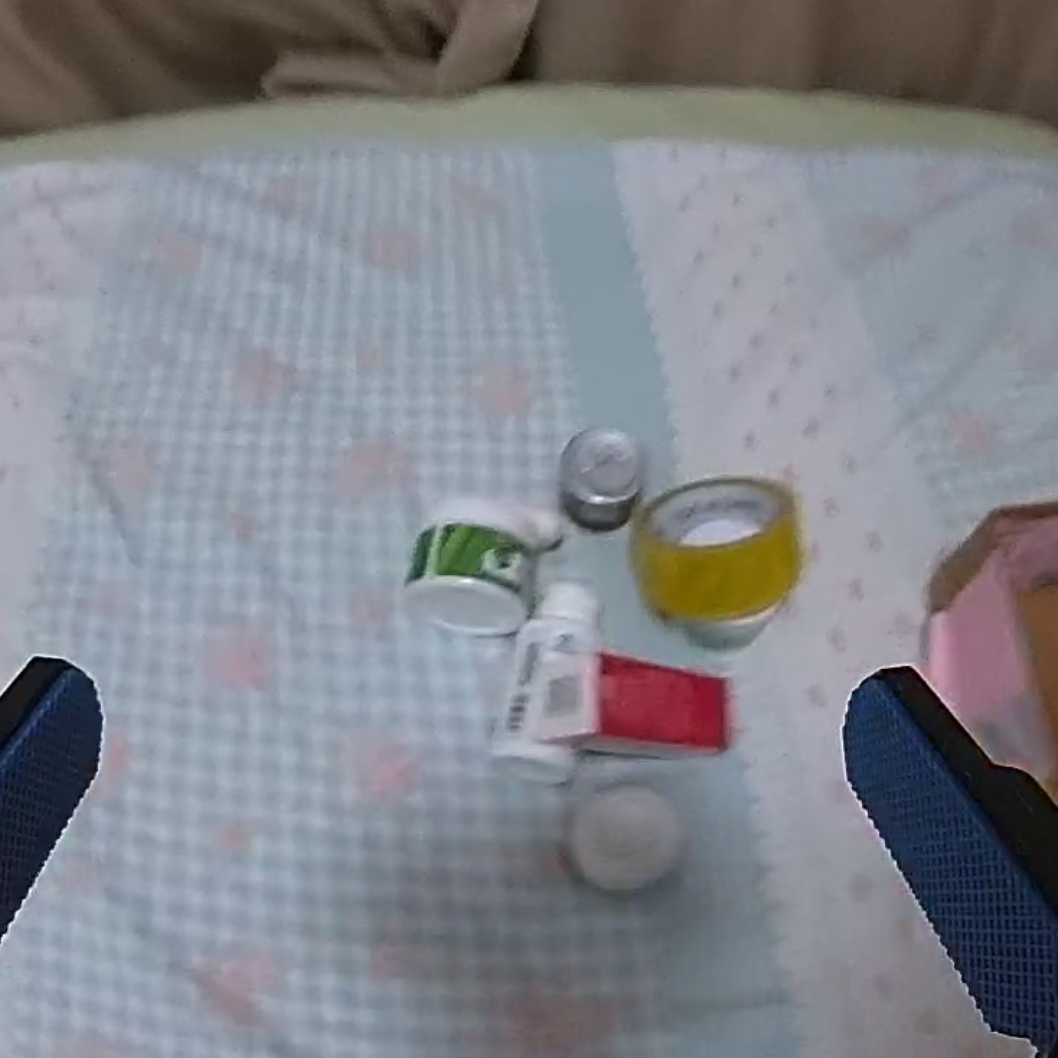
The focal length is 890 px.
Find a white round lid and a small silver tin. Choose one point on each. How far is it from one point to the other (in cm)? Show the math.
White round lid: pixel (629, 832), depth ≈ 47.5 cm
Small silver tin: pixel (598, 473), depth ≈ 58.3 cm
Difference across the image ≈ 20.5 cm
Depth difference = 58.3 − 47.5 = 10.8 cm
Total distance = √(difference across the image² + depth difference²) = √(20.5² + 10.8²) = 23.2 cm
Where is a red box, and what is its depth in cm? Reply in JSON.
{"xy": [658, 705], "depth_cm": 45.9}
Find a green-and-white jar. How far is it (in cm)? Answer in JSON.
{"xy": [472, 562], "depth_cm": 51.9}
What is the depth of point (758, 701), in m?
0.52
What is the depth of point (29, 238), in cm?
73.4
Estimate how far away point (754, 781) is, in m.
0.49
